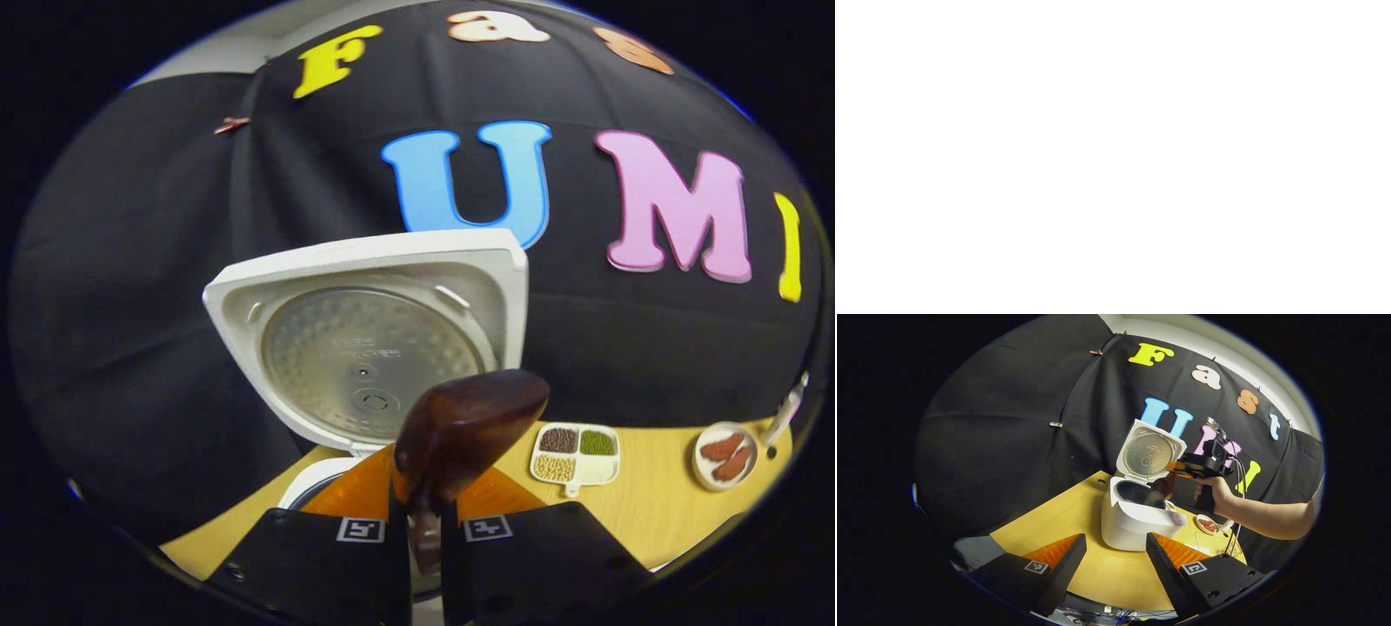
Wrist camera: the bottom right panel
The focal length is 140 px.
The distance from the camera to point <1132, 529> is 12 in.
From the lens, point <1180, 420> is about 30 in away.
When point <1047, 450> and the pale wooden table located at <1080, 517> are compared by distance to the camera, the closer is the pale wooden table located at <1080, 517>.
The pale wooden table located at <1080, 517> and point <1132, 529> are 9 in apart.
Point <1007, 517> has a depth from the camera of 27 in.
The camera is separated from point <1028, 499> by 34 in.
